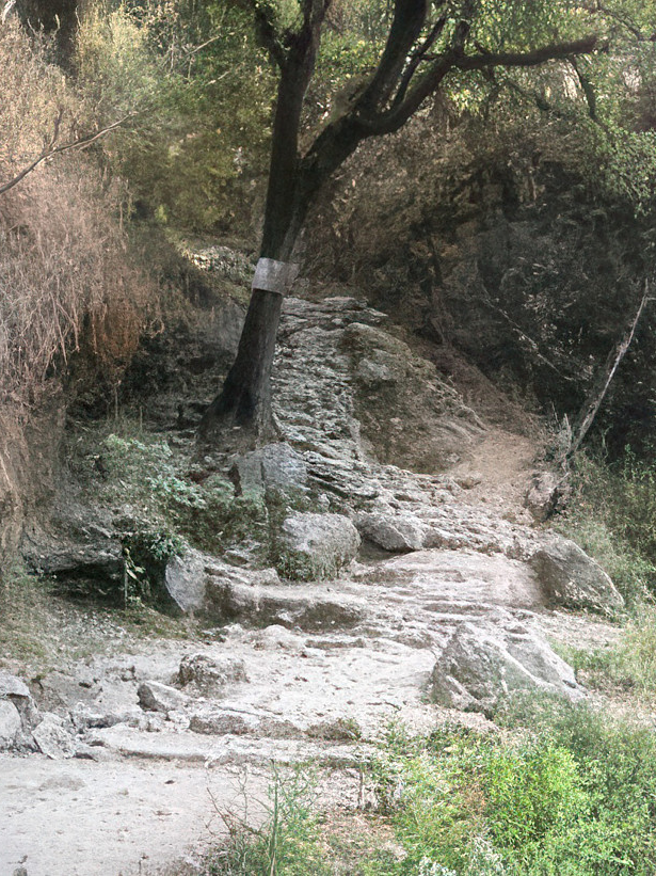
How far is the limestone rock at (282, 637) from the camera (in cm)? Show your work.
Edge pixels: (255, 638), (304, 646)
Real size ≈ 37.7 cm
Apparent size = √((304 − 255)² + (646 − 638)²) = 50 px
Focal length ≈ 910 px
Depth = focal length × real size / apparent size = 910 × 37.7 / 50 = 686.1 cm
